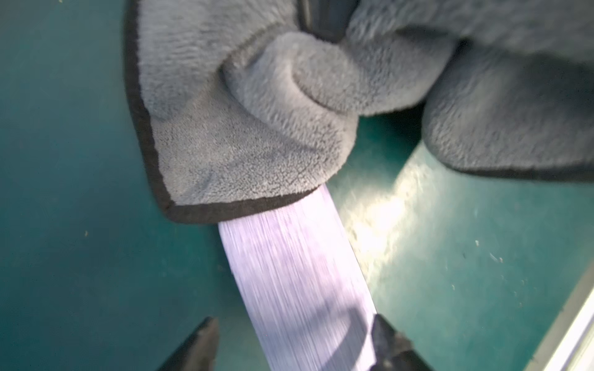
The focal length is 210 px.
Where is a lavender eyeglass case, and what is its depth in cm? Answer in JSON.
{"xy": [289, 263], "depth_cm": 10.0}
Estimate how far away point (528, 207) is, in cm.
14.8
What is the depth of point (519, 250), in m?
0.149
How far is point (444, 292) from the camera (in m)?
0.145
